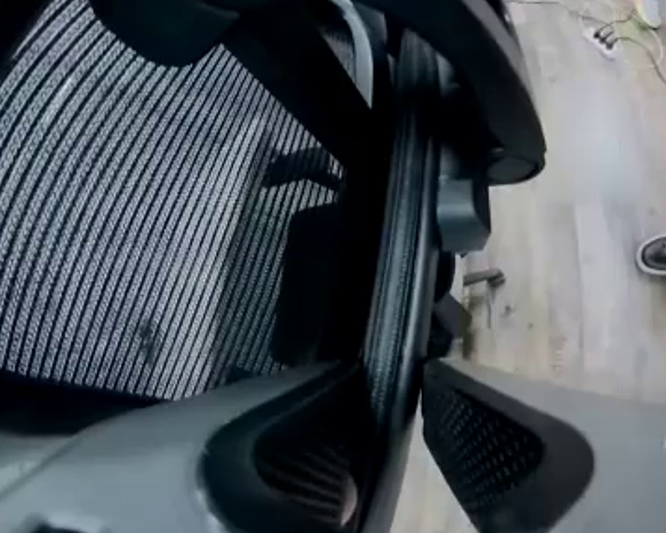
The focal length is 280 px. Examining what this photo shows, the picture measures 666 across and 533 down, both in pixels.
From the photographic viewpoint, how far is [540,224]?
0.741 metres

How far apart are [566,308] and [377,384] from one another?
86.7cm

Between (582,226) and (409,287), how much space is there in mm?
902

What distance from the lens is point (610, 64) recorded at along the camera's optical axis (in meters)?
0.534

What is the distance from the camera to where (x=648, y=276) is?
0.477 m

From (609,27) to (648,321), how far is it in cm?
111.5

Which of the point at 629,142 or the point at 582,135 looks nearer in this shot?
the point at 629,142

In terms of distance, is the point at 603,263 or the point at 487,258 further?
the point at 487,258

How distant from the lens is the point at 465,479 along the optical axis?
7.3cm

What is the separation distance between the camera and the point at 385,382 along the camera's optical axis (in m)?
0.093

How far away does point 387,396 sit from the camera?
9.3 cm

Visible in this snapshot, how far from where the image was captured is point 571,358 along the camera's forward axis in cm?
61.8

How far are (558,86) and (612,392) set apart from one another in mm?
1062

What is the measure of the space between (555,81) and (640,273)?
776mm

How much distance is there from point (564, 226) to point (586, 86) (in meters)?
0.553

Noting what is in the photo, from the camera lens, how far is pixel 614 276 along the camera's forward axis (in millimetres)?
552

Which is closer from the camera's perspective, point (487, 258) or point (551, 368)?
point (551, 368)

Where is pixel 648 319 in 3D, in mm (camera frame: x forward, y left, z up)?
(467, -811, -181)

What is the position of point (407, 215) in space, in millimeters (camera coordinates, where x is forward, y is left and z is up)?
(94, -26, 18)

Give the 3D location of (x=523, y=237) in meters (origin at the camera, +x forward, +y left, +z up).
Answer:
(0.781, -0.614, 0.081)

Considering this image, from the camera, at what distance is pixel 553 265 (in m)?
0.698
